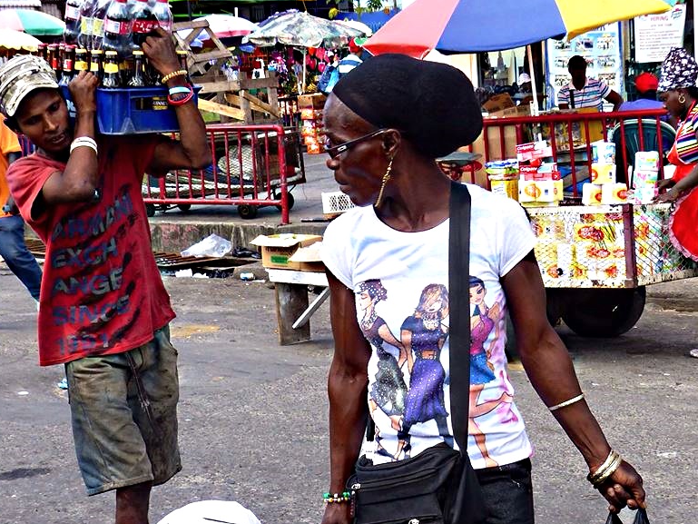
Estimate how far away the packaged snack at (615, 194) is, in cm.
768.0
